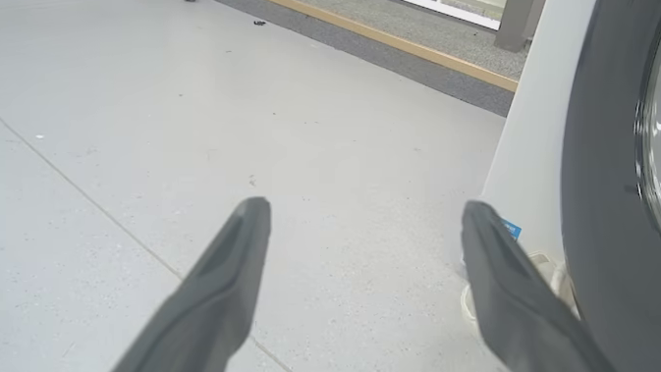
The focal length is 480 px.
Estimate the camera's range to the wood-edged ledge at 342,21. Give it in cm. 123.6 cm
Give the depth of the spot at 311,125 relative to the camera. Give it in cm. 100.3 cm
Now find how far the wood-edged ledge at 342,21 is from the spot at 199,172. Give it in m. 0.610 m
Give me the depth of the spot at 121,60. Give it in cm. 115.7 cm
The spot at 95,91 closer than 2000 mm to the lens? yes
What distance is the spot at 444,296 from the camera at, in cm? 67.9 cm
